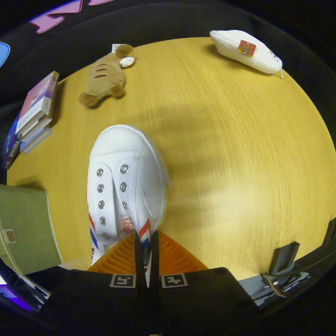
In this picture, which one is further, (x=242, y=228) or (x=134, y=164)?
(x=242, y=228)

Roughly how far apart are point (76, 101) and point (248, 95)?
457 millimetres

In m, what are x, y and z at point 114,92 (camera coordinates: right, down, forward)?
(-0.117, -0.201, 0.296)

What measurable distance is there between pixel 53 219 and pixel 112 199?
13.13 inches

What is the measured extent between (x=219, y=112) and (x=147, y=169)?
0.201 metres

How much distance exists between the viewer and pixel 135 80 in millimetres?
318

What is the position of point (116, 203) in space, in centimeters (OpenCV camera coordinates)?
(-4.6, 3.6, 12.8)

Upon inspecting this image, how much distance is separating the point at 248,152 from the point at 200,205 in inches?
4.93

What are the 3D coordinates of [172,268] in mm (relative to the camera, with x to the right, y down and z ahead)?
(5, 70, 75)

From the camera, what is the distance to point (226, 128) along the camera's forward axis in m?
0.242

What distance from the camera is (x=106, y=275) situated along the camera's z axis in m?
0.056

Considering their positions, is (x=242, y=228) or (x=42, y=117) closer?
(x=242, y=228)

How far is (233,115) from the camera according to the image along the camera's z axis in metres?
0.243

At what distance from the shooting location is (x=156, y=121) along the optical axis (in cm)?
27.8

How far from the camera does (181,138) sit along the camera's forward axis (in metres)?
0.259

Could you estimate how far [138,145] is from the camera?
0.445ft

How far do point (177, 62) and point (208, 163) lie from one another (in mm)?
306

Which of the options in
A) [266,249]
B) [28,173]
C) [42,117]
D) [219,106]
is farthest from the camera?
[28,173]

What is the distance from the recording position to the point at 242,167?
0.225 metres

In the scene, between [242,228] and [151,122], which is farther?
[151,122]

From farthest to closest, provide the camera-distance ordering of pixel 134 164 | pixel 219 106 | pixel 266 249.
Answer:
pixel 219 106 → pixel 266 249 → pixel 134 164

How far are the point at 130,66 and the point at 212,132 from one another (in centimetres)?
32.8

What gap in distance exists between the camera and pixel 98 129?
1.020ft
